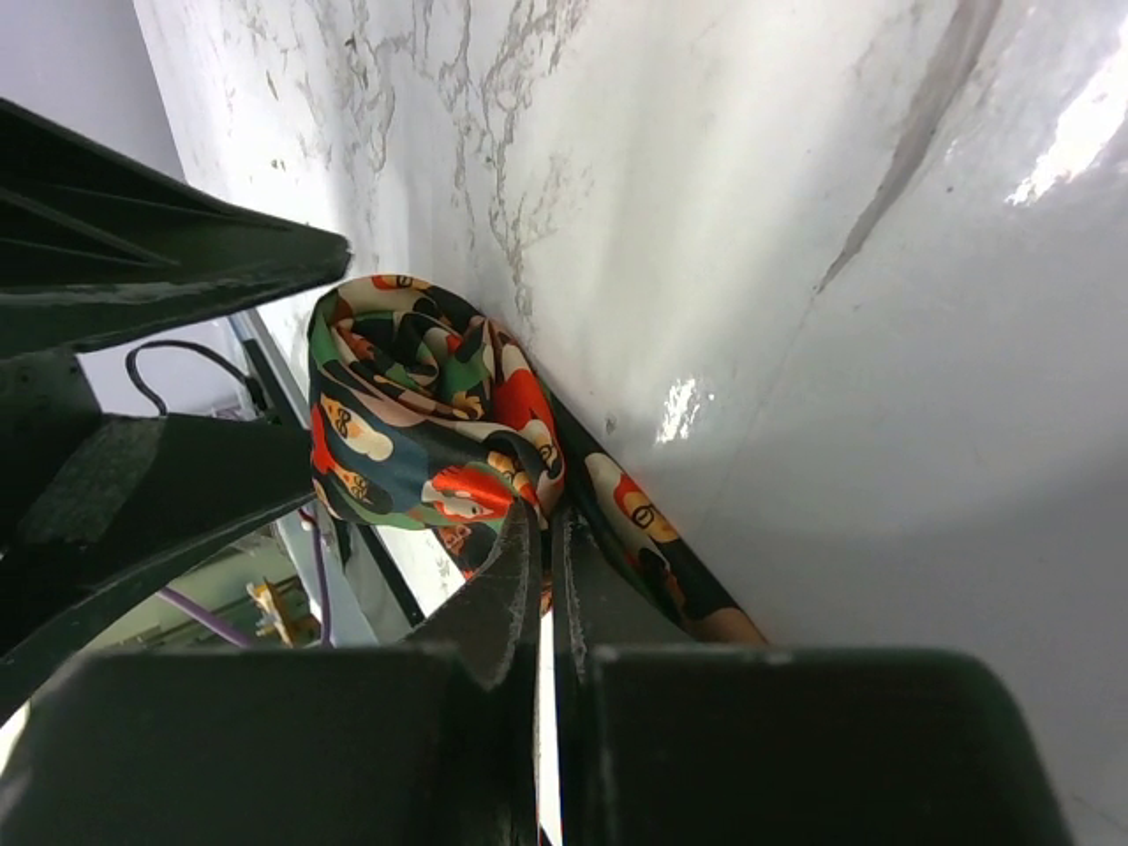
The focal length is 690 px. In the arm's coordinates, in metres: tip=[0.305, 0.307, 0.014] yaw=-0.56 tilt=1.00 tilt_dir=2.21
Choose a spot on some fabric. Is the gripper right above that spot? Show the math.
Fabric: at (436, 427)
Going straight down, the gripper lands at: (584, 505)
Error right in the image: about -0.016 m
Error up in the image: about 0.022 m
Image right, in the arm's axes = (cos(yaw), sin(yaw)) = (cos(-0.56), sin(-0.56)) = (0.847, -0.531)
Image up, in the arm's axes = (-sin(yaw), cos(yaw)) = (0.531, 0.847)
Move = error right * image right + error up * image up = -0.016 * (0.847, -0.531) + 0.022 * (0.531, 0.847) = (-0.002, 0.027) m
Target = tip + move = (0.305, 0.307) + (-0.002, 0.027) = (0.303, 0.334) m
Distance to move = sqrt((-0.002)^2 + 0.027^2) = 0.027 m
Lined up (within 0.02 m)? 0.027 >= 0.02, so no
